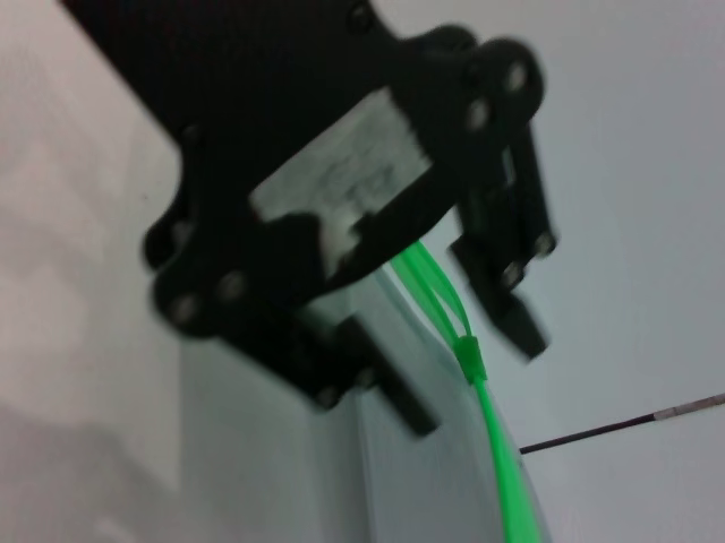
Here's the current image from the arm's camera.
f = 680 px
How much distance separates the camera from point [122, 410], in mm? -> 278 millimetres.
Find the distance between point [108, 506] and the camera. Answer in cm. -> 26.0 centimetres.
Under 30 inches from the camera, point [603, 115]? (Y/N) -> Y.
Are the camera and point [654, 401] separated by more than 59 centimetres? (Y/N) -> N.
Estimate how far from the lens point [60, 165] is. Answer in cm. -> 29.9 centimetres.
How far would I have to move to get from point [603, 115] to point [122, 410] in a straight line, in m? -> 0.327 metres.
